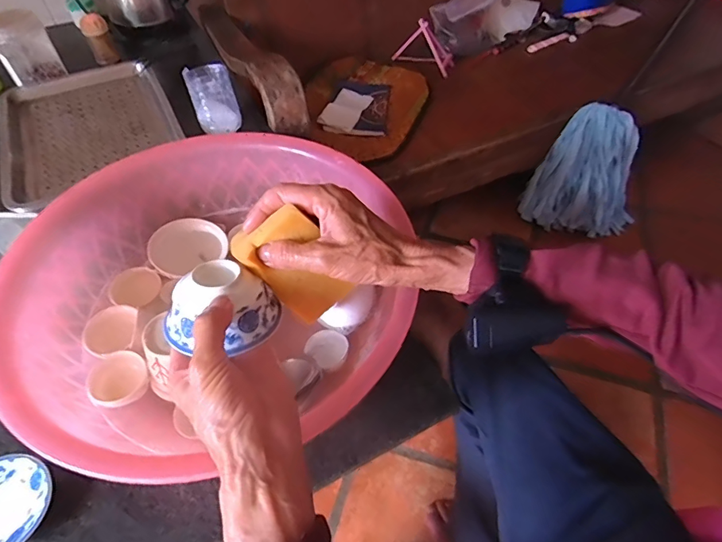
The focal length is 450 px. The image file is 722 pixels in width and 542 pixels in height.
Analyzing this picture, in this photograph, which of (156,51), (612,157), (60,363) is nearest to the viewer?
(60,363)

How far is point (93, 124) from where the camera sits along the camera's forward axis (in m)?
0.765

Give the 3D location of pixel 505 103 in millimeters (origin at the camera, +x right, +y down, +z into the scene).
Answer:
(397, -459, 1228)

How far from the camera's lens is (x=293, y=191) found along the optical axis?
343 mm

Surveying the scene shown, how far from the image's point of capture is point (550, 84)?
1198 mm

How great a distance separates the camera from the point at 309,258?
0.333 m

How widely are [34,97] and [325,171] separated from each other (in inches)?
25.10

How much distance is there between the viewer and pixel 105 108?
793 millimetres

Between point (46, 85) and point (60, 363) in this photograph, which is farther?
point (46, 85)

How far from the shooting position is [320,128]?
1.054 metres

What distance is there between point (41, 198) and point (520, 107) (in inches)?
43.97

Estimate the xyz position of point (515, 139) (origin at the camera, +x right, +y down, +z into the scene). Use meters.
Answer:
(0.383, -0.325, 1.108)

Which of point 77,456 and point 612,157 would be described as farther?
point 612,157

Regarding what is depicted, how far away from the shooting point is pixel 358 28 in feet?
4.227

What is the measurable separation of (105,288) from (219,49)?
0.651 metres

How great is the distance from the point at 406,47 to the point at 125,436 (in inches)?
49.07

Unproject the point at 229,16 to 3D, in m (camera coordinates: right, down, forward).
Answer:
(-0.318, -0.618, 1.087)

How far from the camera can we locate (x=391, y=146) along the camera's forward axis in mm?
1016

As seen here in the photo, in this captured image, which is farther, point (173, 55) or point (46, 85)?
point (173, 55)

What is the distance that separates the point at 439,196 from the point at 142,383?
83.2 centimetres

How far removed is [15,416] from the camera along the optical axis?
338 millimetres

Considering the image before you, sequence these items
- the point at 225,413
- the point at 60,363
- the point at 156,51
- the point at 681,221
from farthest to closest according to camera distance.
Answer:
the point at 681,221 > the point at 156,51 > the point at 60,363 > the point at 225,413

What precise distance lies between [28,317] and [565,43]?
5.178ft
